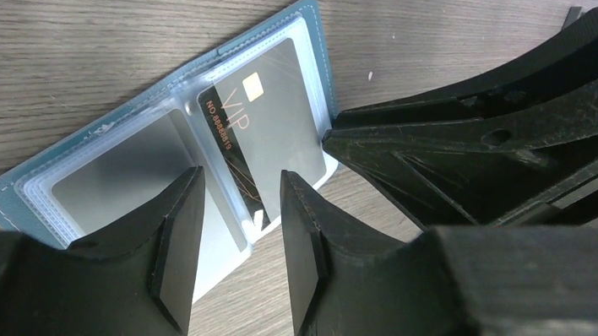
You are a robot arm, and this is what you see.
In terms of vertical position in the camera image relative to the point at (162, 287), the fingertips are further up.
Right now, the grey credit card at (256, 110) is 37 mm from the gripper tips.
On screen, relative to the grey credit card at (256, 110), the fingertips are lower.
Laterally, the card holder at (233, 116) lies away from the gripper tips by 3 mm left.
